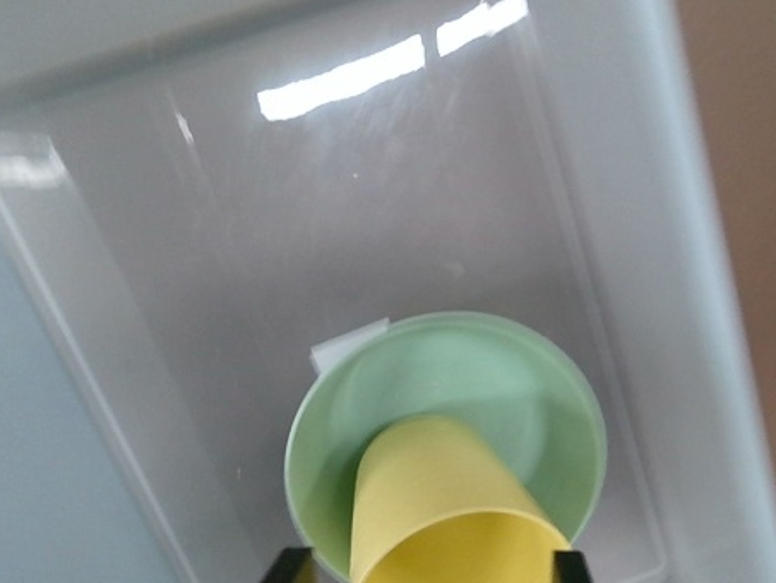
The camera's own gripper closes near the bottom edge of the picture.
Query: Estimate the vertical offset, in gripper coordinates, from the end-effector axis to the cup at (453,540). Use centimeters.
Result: 2.5 centimetres down
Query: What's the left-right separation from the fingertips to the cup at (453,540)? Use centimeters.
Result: 0.2 centimetres to the right
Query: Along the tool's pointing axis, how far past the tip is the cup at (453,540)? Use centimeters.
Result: 8.3 centimetres
